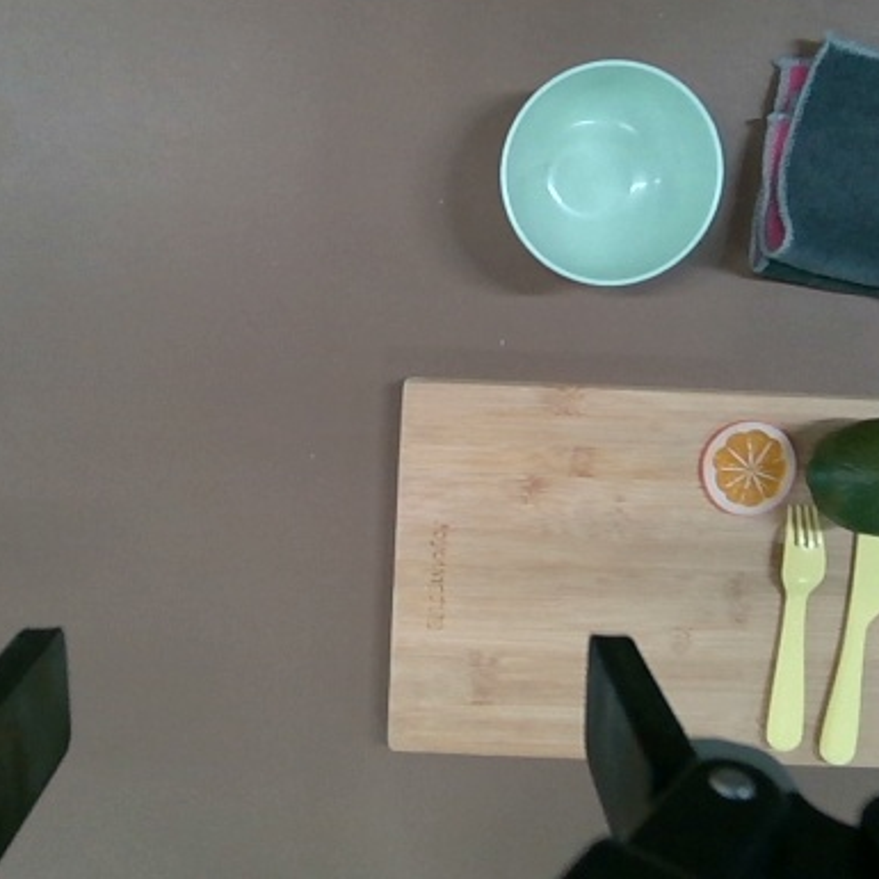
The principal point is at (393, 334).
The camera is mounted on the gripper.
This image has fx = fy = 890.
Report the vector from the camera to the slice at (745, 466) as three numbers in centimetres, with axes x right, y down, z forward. (21.2, 8.0, 53.1)
